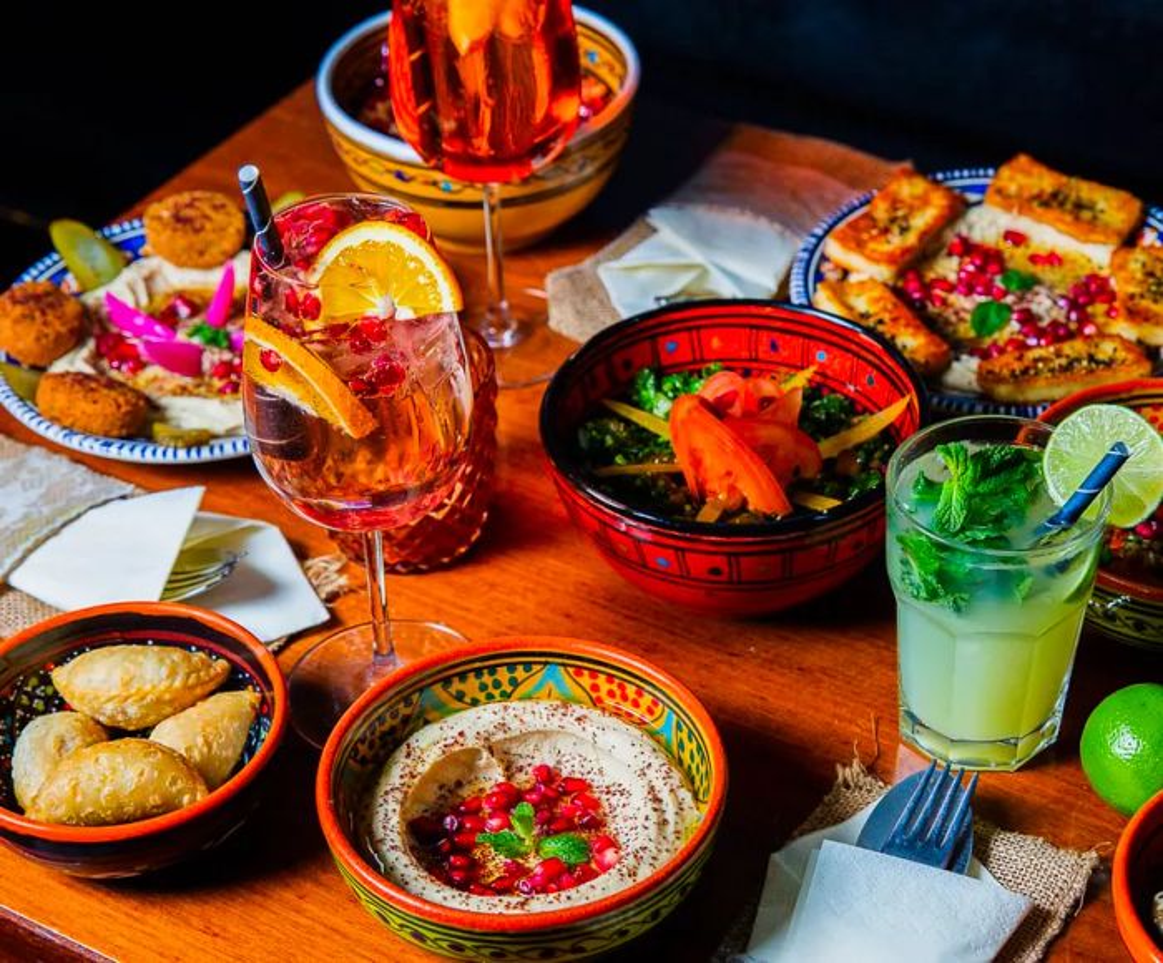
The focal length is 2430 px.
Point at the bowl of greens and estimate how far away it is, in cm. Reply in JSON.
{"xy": [730, 450], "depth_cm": 96.8}
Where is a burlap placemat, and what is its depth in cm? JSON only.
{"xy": [731, 185], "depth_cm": 129.1}
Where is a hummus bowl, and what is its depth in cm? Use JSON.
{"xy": [519, 686], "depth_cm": 93.1}
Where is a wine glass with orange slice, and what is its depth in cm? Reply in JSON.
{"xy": [358, 409], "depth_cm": 87.3}
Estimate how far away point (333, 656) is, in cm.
99.6
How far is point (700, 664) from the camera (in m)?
0.99
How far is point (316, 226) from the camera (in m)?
0.92
